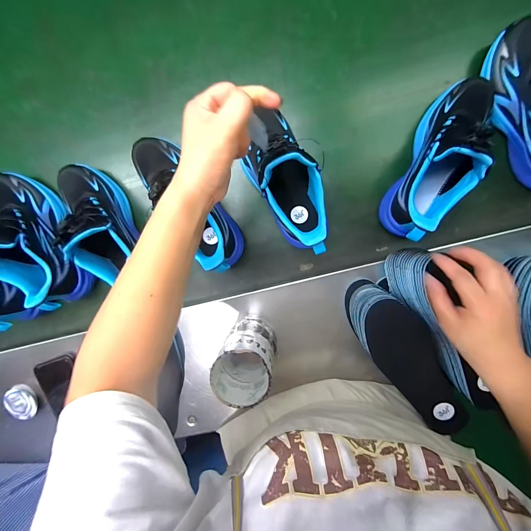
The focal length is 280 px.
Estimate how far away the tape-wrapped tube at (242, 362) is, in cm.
42.6
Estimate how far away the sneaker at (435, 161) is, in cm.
37.7
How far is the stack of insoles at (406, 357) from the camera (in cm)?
42.1
